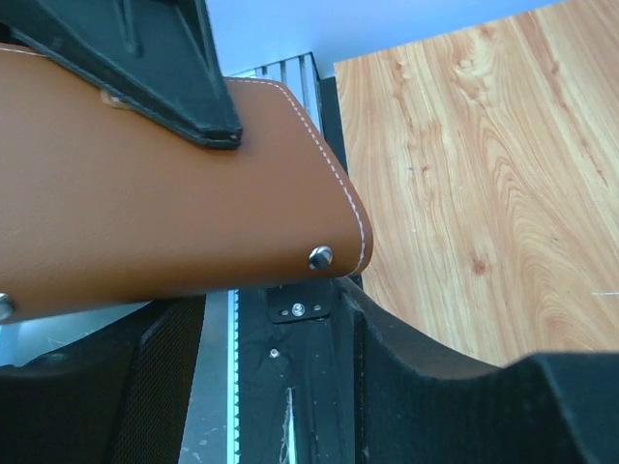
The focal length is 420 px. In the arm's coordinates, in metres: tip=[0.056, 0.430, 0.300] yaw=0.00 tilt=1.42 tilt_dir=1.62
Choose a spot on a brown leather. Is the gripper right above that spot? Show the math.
Brown leather: pixel (58, 207)
Where the gripper would land: (267, 284)
Gap right in the image ≈ -0.023 m
Gap up in the image ≈ -0.012 m (measured in the arm's xy plane; from this camera angle, the point appears above the landing spot)
Image right, in the arm's axes = (cos(yaw), sin(yaw)) = (cos(0.00), sin(0.00)) = (1.000, 0.000)
Image up, in the arm's axes = (-sin(yaw), cos(yaw)) = (0.000, 1.000)
Move = gap right × image right + gap up × image up = -0.023 × (1.000, 0.000) + (-0.012) × (0.000, 1.000) = (-0.023, -0.012) m
Target = tip + move = (0.056, 0.430) + (-0.023, -0.012) = (0.033, 0.418) m
Distance to move = √((-0.023)² + (-0.012)²) = 0.026 m
Lined up (within 0.02 m)? 0.026 ≥ 0.02, so no
